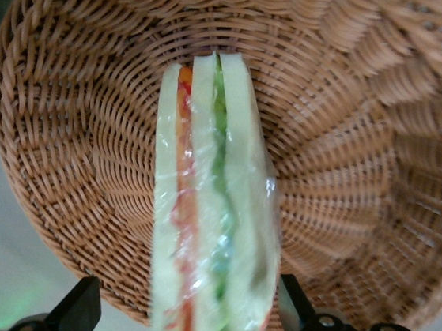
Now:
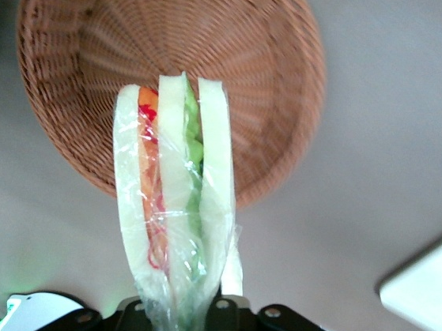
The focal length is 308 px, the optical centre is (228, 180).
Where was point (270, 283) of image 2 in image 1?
out of view
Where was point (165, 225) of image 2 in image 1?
moved
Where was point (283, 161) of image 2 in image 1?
out of view
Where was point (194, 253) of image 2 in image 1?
moved
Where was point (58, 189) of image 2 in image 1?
[45, 245]
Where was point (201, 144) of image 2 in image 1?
moved
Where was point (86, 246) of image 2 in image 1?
hidden
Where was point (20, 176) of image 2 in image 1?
out of view
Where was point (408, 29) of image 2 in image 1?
out of view
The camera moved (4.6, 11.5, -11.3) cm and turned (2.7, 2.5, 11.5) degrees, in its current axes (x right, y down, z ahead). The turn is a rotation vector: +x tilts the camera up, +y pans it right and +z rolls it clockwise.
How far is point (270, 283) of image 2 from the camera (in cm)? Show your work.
Same point in image 1: out of view, so can't triangulate
Depth by eye ≈ 49.2 cm
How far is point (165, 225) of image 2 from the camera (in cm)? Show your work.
Same point in image 1: it moved, so can't triangulate
Depth by eye ≈ 11.4 cm
